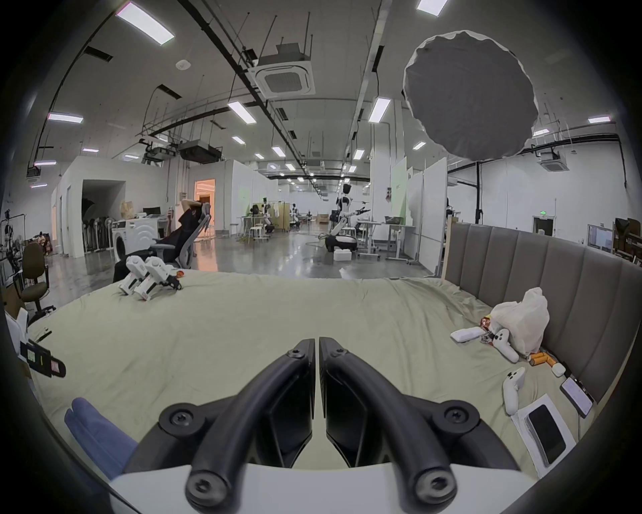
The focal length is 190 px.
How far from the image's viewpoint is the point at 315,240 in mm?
5457

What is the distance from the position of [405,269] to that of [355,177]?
4.94 m

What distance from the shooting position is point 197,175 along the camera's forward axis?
232.15 inches

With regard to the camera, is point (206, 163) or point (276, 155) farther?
point (276, 155)

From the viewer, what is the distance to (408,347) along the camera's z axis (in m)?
0.45

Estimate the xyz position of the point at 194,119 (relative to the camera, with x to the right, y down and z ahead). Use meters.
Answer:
(-3.522, -3.837, 3.575)

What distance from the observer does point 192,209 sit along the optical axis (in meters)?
1.58

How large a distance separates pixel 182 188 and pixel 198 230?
21.253 feet

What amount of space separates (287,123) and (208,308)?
7.58 m

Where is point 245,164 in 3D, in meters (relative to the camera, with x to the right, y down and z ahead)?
(-3.199, -3.913, 6.978)

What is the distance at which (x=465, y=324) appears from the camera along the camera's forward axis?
0.52m

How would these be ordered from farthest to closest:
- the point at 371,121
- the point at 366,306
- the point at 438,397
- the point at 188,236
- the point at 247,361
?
the point at 371,121 → the point at 188,236 → the point at 366,306 → the point at 247,361 → the point at 438,397

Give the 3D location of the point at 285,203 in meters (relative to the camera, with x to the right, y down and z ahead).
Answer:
(-1.345, -2.030, 6.844)

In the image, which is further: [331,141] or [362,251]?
[331,141]

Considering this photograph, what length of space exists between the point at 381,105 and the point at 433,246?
10.534ft

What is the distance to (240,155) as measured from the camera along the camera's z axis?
6.53 metres

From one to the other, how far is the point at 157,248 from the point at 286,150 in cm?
722.3

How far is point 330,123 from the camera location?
5891 mm

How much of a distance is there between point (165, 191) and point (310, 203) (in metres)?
5.81

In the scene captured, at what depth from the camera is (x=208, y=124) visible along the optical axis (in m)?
5.04

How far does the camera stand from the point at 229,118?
5044mm

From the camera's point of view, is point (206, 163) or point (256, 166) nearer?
point (206, 163)

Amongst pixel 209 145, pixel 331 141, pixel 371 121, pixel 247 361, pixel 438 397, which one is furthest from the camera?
pixel 331 141
